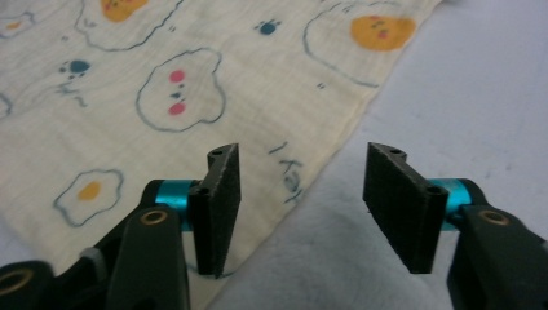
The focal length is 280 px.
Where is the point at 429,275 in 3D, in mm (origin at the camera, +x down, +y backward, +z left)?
(43, -100, -56)

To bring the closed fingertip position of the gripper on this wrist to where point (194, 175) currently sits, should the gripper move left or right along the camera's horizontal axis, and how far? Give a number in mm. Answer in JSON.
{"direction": "left", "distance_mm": 44}

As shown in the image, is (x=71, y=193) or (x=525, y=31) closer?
(x=71, y=193)

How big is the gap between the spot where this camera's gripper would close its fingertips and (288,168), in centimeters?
1.3

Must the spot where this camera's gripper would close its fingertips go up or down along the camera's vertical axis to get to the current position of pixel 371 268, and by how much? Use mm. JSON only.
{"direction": "down", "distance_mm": 35}

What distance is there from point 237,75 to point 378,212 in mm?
106

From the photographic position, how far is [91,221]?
0.12 meters

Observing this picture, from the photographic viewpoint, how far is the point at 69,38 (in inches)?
7.22

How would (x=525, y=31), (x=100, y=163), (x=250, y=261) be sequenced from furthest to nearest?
(x=525, y=31) > (x=100, y=163) > (x=250, y=261)

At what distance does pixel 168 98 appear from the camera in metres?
0.15

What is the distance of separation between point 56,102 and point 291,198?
0.14 meters

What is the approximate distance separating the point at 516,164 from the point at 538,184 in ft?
0.03

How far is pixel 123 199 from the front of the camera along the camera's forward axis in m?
0.12

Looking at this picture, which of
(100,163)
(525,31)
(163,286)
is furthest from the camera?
(525,31)

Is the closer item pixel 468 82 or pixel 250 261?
pixel 250 261

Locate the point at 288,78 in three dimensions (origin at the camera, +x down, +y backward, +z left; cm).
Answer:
(-4.1, -15.2, -0.8)

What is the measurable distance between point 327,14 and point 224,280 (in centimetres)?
16.3

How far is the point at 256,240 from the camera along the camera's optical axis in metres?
0.11

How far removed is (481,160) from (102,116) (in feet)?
0.60

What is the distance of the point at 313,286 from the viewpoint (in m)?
0.10

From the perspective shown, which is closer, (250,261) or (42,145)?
(250,261)

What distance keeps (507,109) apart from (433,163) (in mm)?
51

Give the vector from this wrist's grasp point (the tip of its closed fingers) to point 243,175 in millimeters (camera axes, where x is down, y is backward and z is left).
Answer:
(3, -13, 22)

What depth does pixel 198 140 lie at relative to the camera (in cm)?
13.6

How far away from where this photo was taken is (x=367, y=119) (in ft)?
0.44

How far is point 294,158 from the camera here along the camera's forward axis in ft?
0.42

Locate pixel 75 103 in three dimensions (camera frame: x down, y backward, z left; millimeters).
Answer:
(-28, -153, 109)
